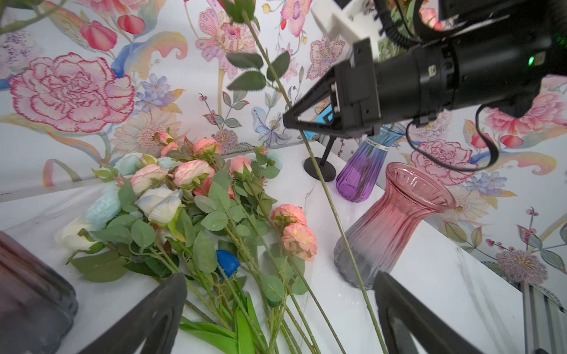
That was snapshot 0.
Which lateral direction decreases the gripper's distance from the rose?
Left.
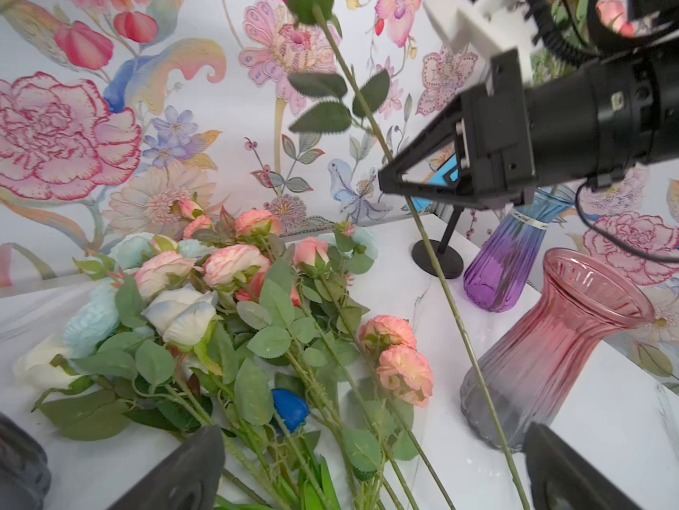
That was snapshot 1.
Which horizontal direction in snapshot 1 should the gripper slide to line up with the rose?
Left.
